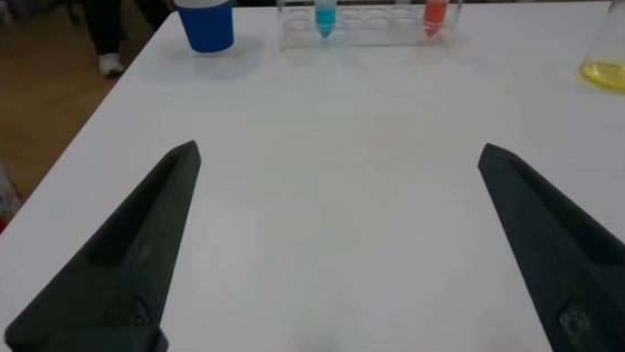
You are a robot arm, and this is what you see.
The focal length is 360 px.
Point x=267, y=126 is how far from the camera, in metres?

0.371 m

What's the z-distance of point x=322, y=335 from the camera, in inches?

8.7 in

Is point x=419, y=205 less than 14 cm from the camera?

No

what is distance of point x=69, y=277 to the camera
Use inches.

3.0 in

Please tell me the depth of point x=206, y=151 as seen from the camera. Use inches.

13.5 in

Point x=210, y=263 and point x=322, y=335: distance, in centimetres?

9.4 cm

